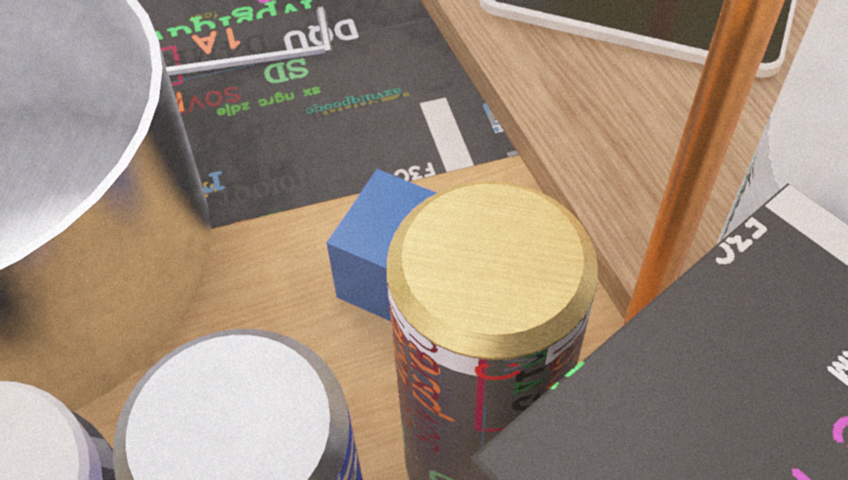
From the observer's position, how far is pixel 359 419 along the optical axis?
35.0cm

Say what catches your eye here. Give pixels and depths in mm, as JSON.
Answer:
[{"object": "hex key", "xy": [263, 57], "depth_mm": 456}]

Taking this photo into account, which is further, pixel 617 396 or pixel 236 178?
pixel 236 178

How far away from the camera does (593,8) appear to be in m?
0.439

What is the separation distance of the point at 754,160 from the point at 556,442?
0.111 meters

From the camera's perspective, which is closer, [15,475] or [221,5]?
[15,475]

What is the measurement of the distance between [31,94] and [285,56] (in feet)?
0.390

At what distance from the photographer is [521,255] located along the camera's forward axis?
0.753 ft

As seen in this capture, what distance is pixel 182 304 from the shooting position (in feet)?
1.216

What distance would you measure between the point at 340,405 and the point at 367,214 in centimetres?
15.3

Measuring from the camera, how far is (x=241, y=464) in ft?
0.656

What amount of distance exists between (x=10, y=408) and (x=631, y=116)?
280mm

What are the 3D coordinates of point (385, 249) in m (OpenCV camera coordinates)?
(-0.014, 0.004, 0.346)

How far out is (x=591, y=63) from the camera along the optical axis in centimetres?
43.0

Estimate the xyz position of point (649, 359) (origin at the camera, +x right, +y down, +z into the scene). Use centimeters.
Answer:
(4.1, 2.2, 17.0)

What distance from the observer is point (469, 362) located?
0.726 ft

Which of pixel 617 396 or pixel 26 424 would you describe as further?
pixel 26 424

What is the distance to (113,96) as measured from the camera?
41.9 centimetres
